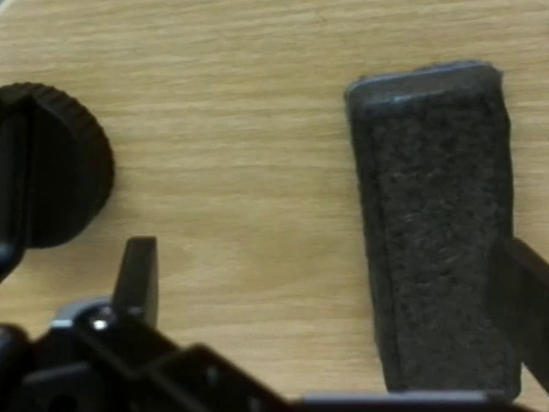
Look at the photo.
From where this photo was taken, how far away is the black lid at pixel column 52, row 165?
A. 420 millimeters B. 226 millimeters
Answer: B
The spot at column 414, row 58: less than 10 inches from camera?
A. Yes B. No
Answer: A
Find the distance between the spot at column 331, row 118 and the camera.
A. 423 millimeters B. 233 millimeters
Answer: B
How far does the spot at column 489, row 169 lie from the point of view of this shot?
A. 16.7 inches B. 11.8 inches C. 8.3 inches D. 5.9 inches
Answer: C
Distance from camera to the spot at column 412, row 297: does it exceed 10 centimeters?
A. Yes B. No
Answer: A
